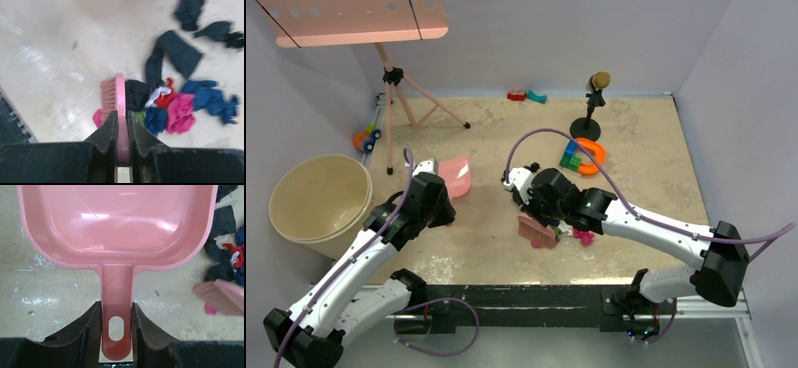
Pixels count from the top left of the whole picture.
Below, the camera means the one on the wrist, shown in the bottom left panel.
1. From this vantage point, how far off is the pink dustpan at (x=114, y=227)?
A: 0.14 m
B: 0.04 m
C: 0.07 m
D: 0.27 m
A
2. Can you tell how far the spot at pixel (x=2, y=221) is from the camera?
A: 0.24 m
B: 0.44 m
A
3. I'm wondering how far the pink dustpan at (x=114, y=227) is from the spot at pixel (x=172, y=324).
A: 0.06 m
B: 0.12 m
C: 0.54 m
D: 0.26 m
D
